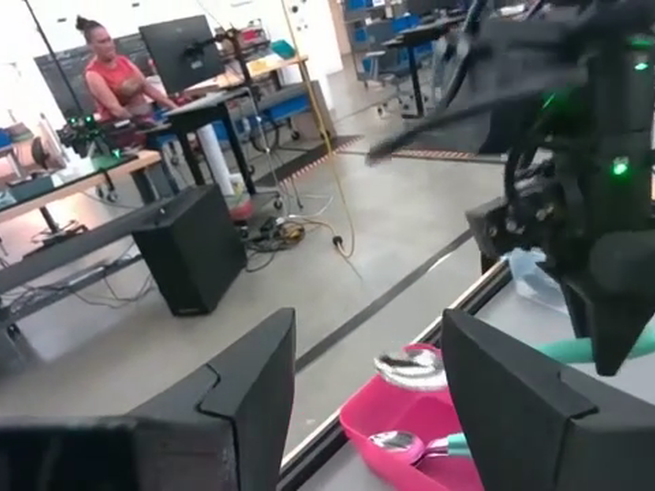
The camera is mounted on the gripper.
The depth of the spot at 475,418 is 3.4 in.
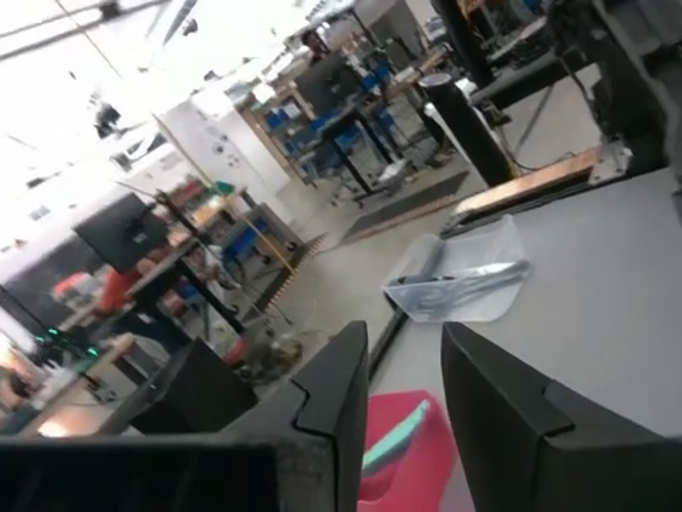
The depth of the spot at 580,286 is 21.4 in.
